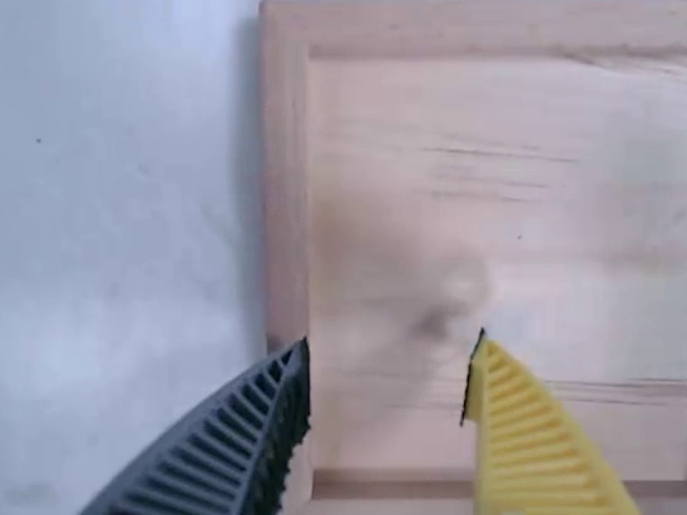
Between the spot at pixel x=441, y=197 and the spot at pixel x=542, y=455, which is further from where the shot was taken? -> spot at pixel x=441, y=197
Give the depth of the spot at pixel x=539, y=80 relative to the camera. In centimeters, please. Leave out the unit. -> 12.7
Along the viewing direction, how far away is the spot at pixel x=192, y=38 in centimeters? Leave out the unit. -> 12.5
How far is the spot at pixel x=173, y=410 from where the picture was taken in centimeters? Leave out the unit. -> 13.9
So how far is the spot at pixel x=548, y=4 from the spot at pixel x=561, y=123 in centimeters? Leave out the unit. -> 2.6
